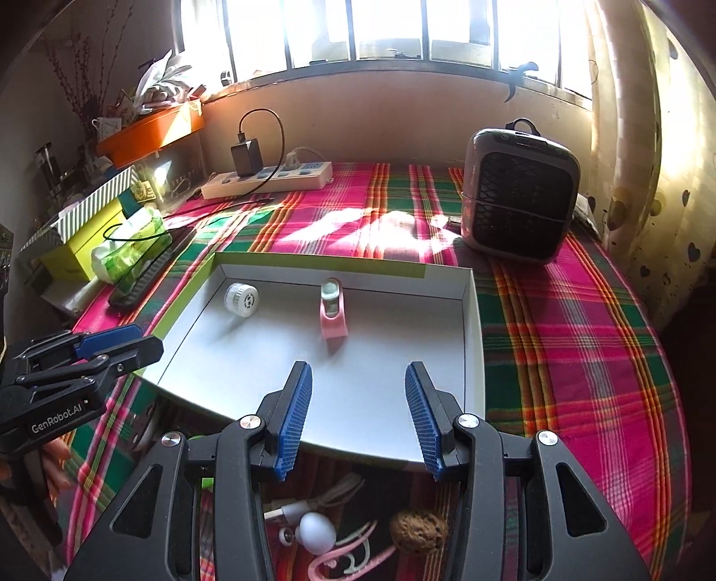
Query: Depth of the spot at (432, 218) from the viewer? Answer in inches.
Result: 13.2 inches.
Query: Depth of the spot at (379, 372) from the viewer? Answer in inches.
Result: 7.4 inches.
Query: Depth of the spot at (402, 369) from the viewer? Answer in inches.
Result: 7.4 inches.
Query: Depth of the spot at (388, 292) from the viewer? Answer in inches.
Result: 9.4 inches.
Query: Depth of the spot at (435, 267) from the viewer? Answer in inches.
Result: 8.2 inches.
Query: Depth of the spot at (323, 244) from the viewer? Answer in inches.
Result: 11.9 inches.
Query: How far are the spot at (402, 369) and the spot at (435, 267) from each other? Answer in inches.
Result: 3.3 inches.
Query: What's the depth to the spot at (395, 281)? Answer in inches.
Result: 9.0 inches.
